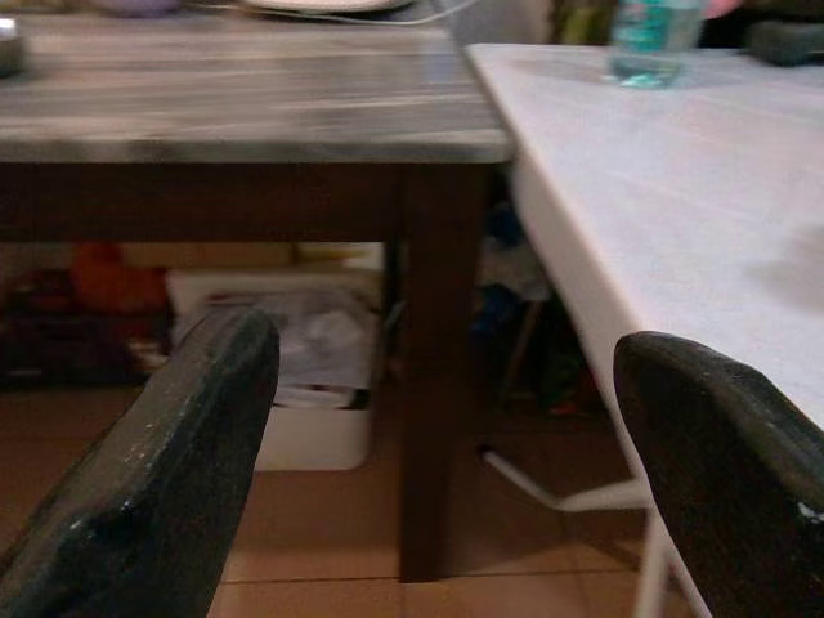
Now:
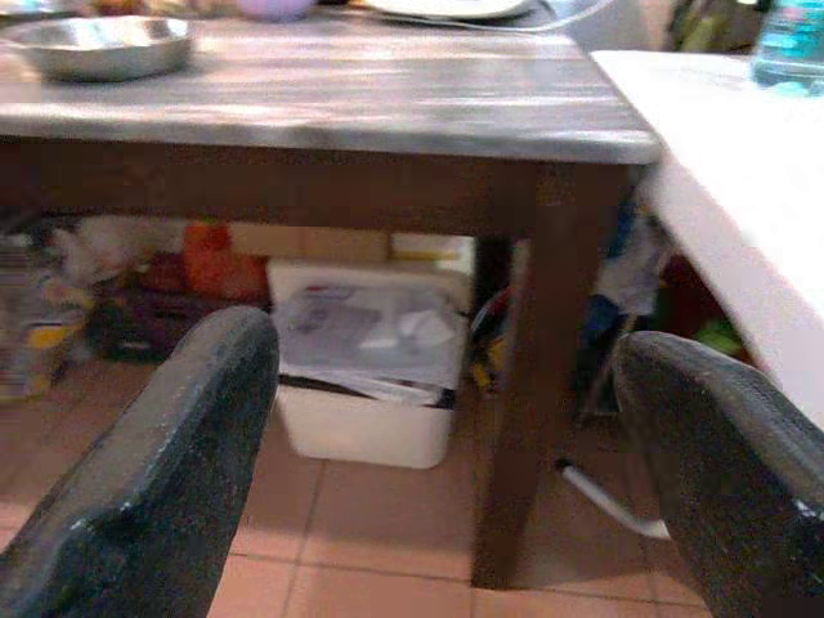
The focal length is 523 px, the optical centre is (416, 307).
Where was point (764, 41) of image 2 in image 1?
[618, 35]
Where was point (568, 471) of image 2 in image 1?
[488, 456]
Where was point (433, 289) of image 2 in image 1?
[342, 288]
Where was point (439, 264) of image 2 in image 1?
[347, 263]
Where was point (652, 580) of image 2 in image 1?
[571, 551]
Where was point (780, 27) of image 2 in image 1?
[630, 22]
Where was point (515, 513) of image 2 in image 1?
[431, 507]
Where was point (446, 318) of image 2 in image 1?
[356, 318]
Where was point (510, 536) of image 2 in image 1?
[430, 529]
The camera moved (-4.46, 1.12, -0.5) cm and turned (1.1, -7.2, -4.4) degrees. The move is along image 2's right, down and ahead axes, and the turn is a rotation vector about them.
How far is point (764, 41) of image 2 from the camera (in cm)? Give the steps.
In image 1: (618, 35)
Lens distortion: small
With the camera's turn undone = (618, 35) rotated by (-1.1, 7.2, 4.4) degrees = (717, 51)
Parallax in x = 717 - 764 = -47 px
Pixels from centre = 717 - 416 = 301 px
Depth = (focal length * move right - pixels from centre * move ahead) / parallax = (523 * (-4.46) - 301 * (-0.5)) / (-47) = (-2332.58 - (-150.5)) / (-47) = -2182.08 / (-47) = 46.4 cm
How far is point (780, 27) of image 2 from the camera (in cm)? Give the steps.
In image 1: (630, 22)
Lens distortion: small
With the camera's turn undone = (630, 22) rotated by (-1.1, 7.2, 4.4) degrees = (731, 38)
Parallax in x = 731 - 780 = -49 px
Pixels from centre = 731 - 416 = 315 px
Depth = (focal length * move right - pixels from centre * move ahead) / parallax = (523 * (-4.46) - 315 * (-0.5)) / (-49) = (-2332.58 - (-157.5)) / (-49) = -2175.08 / (-49) = 44.4 cm
